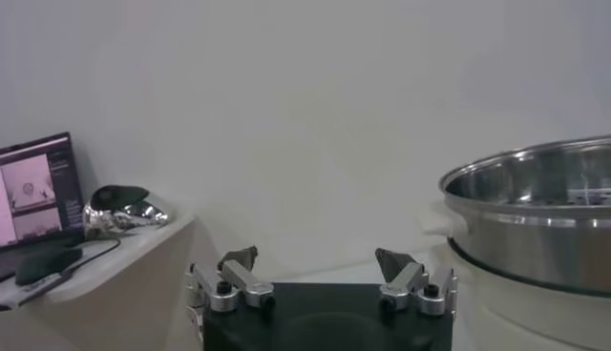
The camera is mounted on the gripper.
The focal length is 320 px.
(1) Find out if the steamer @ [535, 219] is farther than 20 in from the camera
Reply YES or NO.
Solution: NO
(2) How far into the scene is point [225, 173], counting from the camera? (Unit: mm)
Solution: ~732 mm
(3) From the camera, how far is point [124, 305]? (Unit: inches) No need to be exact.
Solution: ~32 in
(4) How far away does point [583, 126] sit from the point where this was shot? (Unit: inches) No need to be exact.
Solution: ~25 in
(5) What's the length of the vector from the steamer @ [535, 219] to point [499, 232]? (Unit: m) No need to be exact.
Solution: ~0.04 m
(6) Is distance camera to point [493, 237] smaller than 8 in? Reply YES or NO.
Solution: NO
